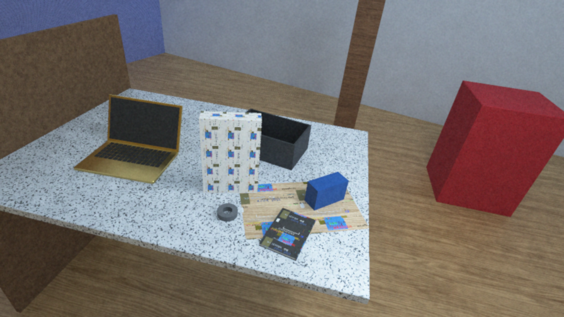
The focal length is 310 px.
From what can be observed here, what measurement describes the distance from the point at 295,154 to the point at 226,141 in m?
0.348

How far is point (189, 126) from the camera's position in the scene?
4.953 ft

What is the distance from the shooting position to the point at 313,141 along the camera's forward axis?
149.5 centimetres

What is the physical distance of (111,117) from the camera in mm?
1302

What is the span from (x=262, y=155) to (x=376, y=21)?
1.347 m

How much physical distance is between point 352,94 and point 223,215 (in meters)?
1.645

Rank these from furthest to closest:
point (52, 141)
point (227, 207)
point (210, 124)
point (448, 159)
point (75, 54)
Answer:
1. point (448, 159)
2. point (75, 54)
3. point (52, 141)
4. point (227, 207)
5. point (210, 124)

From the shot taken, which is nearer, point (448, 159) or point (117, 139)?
point (117, 139)

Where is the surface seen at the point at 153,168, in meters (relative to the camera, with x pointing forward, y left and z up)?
(1.188, 0.487, -0.039)

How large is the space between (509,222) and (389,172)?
867mm

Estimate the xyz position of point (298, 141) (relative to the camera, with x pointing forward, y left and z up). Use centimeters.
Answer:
(125.1, -6.6, 6.6)

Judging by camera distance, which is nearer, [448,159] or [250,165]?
[250,165]

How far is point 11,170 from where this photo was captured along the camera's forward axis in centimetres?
112.5

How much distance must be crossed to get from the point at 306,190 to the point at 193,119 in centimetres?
76.6

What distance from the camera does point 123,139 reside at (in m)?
1.313

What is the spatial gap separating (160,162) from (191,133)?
0.880ft

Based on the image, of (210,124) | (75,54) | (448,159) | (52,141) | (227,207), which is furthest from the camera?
(448,159)

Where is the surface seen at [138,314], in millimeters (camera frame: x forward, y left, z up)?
(1433, 656, -711)

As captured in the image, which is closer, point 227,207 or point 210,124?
point 210,124

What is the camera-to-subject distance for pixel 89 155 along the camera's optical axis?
48.07 inches

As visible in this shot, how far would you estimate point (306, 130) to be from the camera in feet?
4.346

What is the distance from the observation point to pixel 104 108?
1.581 meters

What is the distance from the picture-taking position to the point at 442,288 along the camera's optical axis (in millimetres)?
1694
